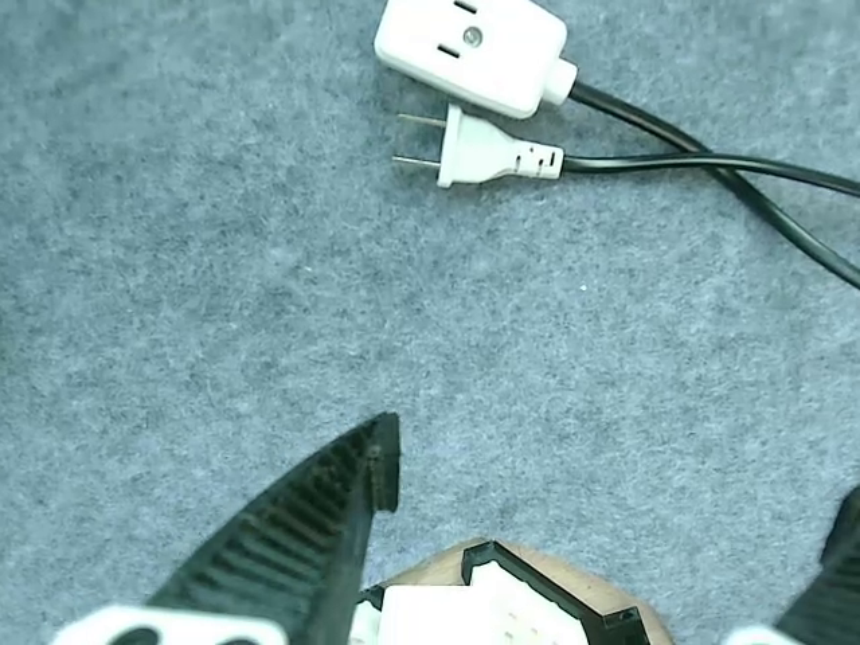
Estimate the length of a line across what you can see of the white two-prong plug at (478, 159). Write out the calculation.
Real span ≈ 1.9 cm
Edges: (475, 118), (480, 182)
Span in pixels = √((480 - 475)² + (182 - 118)²) = 64 px
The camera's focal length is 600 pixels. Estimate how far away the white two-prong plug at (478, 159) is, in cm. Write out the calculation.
Distance from the camera = focal length × real span / span in pixels = 600 × 1.9 / 64 = 17.8 cm
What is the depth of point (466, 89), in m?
0.17
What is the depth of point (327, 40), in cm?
18.5
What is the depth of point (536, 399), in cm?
22.2
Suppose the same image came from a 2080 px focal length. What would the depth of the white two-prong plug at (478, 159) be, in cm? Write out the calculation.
Distance from the camera = focal length × real span / span in pixels = 2080 × 1.9 / 64 = 61.8 cm
